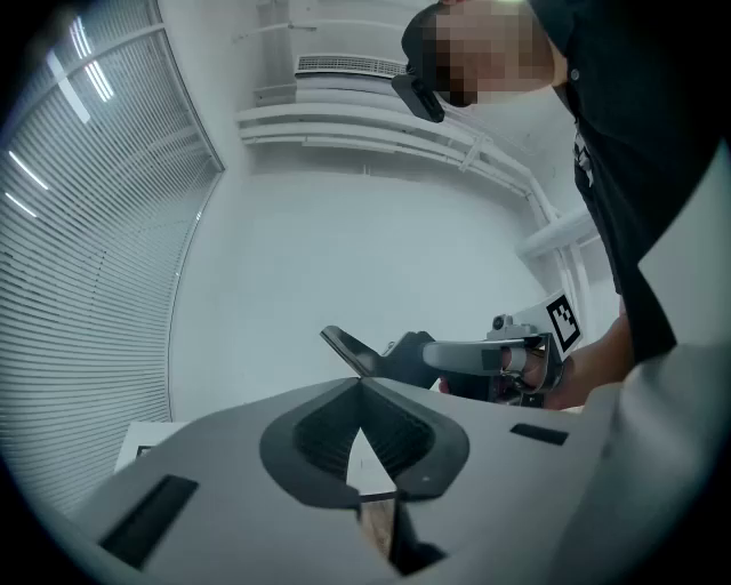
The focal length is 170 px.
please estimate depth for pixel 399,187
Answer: 4.6 ft
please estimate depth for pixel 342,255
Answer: 3.8 ft
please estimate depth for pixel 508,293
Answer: 4.2 ft
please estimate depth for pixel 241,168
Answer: 3.6 ft
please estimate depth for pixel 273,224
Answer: 3.8 ft
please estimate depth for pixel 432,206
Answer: 4.6 ft
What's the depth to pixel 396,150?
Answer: 4.0 ft
